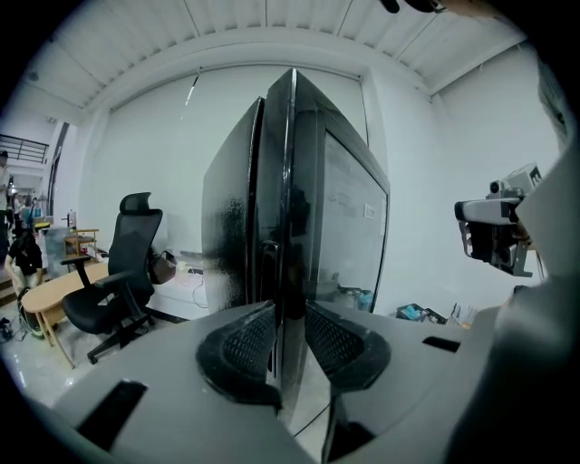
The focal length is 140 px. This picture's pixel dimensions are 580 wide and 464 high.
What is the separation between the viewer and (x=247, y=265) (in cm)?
11.0

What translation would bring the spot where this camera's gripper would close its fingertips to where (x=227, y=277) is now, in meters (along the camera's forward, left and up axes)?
(0.032, 0.076, 0.004)

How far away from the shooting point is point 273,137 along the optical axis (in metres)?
0.10

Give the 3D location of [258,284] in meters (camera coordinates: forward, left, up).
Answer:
(0.107, 0.025, -0.041)

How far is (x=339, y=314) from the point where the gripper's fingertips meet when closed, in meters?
0.04

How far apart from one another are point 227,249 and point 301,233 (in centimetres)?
8.7

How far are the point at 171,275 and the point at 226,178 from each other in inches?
46.53

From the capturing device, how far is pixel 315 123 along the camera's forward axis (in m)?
0.10

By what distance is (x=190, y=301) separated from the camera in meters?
0.84

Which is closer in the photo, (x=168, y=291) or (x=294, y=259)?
(x=294, y=259)

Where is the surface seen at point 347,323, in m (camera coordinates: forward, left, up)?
(0.065, -0.033, -0.050)

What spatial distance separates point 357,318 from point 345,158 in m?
0.15

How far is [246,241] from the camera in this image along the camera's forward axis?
110 millimetres

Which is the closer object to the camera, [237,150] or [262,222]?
[262,222]

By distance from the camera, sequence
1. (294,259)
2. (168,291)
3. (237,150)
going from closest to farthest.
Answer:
1. (294,259)
2. (237,150)
3. (168,291)

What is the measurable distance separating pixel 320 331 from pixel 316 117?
0.17 metres

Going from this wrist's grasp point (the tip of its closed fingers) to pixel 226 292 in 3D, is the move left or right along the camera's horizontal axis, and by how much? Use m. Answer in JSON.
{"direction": "left", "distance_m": 0.084}

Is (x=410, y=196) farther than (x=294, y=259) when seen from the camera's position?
Yes

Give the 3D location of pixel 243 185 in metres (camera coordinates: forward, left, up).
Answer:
(0.113, 0.040, 0.042)

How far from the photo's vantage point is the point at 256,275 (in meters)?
0.11

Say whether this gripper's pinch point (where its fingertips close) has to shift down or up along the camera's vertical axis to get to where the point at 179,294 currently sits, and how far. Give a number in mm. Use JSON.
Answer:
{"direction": "down", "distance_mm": 415}

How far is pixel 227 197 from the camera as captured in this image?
137mm

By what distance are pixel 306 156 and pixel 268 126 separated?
0.145 feet

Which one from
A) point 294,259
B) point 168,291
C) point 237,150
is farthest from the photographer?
point 168,291

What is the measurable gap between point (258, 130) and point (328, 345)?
176mm

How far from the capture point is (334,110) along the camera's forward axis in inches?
4.49

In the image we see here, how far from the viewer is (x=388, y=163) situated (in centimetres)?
82.9
